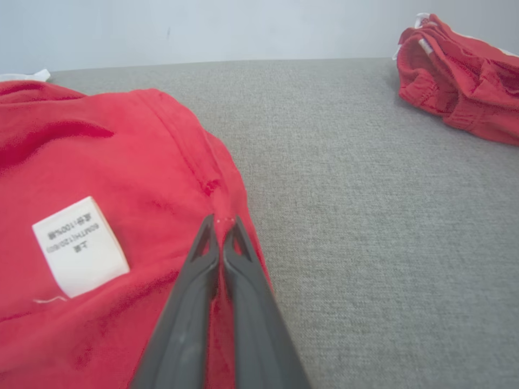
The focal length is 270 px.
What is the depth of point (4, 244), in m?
0.136
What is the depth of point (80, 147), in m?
0.168
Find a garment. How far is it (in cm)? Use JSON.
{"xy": [501, 95], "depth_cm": 16.6}
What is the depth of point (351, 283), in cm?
12.5
